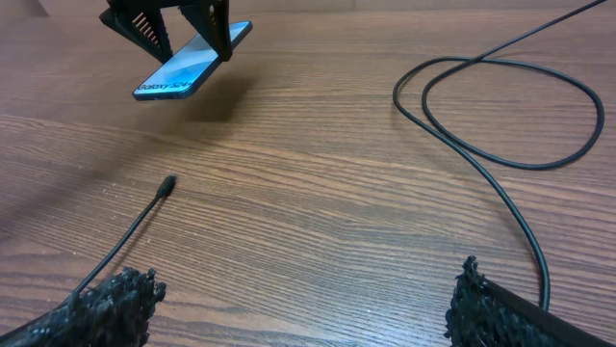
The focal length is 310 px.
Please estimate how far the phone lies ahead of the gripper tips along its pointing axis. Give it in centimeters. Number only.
25.6
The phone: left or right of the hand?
left
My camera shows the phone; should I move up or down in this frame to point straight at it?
up
